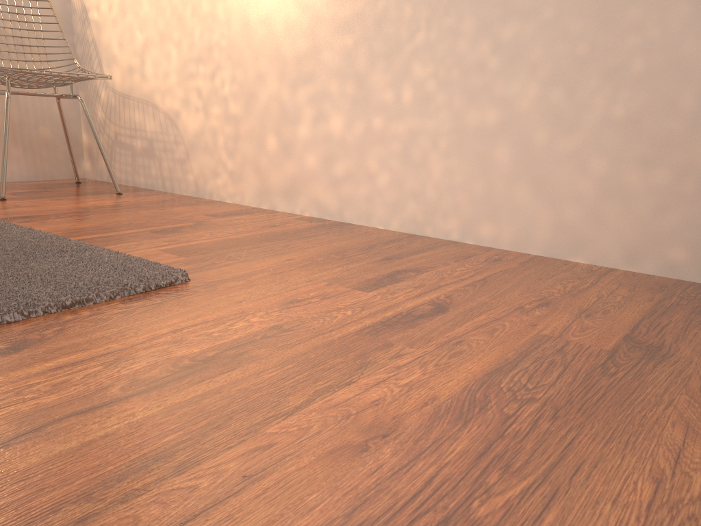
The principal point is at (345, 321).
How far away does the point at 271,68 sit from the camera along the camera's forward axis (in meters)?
2.20

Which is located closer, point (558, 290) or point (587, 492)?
point (587, 492)

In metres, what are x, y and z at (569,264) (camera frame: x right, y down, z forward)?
(0.62, -0.16, 1.69)

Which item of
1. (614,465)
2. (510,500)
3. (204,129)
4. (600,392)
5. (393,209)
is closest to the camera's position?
(510,500)

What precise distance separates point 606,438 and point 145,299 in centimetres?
85

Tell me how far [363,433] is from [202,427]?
0.19 meters

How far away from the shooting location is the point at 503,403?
82cm

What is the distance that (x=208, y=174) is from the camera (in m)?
2.52

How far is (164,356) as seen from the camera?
0.91 meters

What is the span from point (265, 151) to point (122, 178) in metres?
0.95

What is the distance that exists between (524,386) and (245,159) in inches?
70.8

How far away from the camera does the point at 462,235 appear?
1906 mm

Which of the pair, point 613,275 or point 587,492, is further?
point 613,275

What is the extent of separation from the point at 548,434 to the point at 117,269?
958 millimetres

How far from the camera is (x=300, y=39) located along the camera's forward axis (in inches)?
82.6

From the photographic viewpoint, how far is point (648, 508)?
1.98 ft

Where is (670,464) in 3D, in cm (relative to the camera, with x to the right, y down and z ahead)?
(37, 16, 69)

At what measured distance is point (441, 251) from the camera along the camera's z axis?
1.76 meters

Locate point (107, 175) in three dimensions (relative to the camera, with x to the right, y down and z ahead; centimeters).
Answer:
(-116, -71, 294)

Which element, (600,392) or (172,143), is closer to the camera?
(600,392)

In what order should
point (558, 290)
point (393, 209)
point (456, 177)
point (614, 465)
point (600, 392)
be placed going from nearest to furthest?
point (614, 465)
point (600, 392)
point (558, 290)
point (456, 177)
point (393, 209)

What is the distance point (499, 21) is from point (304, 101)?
736 millimetres

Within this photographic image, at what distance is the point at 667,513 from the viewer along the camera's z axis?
1.96 ft
